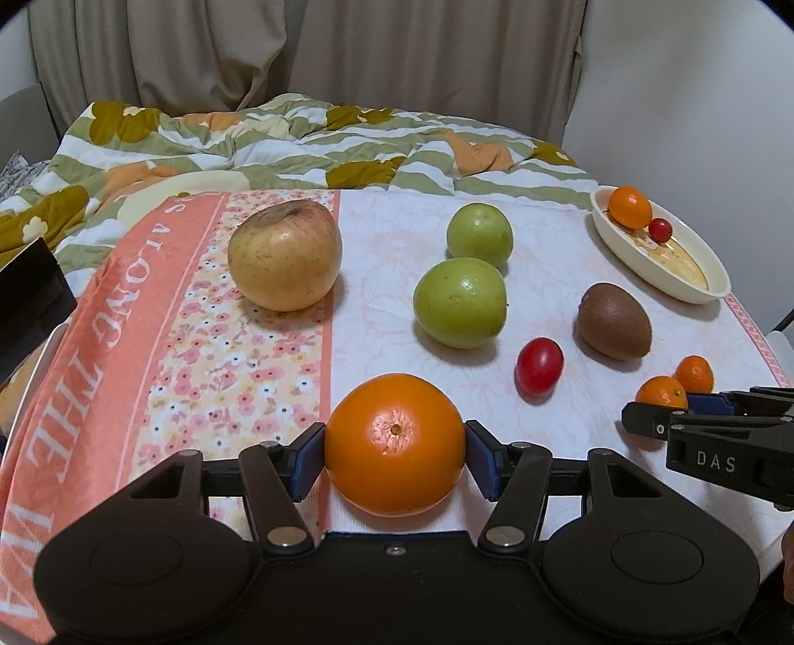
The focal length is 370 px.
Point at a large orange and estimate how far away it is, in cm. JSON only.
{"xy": [395, 437], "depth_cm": 12.5}
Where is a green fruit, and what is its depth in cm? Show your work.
Location: (461, 296)
Endpoints: (413, 302), (506, 302)
Size in pixels = 506 - 413 = 93 px
True size ~ 5.2 cm
Distance from the camera = focal length * true size / size in pixels = 370 * 5.2 / 93 = 20.7 cm
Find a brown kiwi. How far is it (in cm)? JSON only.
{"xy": [613, 323], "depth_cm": 21.4}
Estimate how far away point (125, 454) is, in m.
0.154
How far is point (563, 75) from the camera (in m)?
1.026
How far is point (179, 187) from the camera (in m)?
0.596
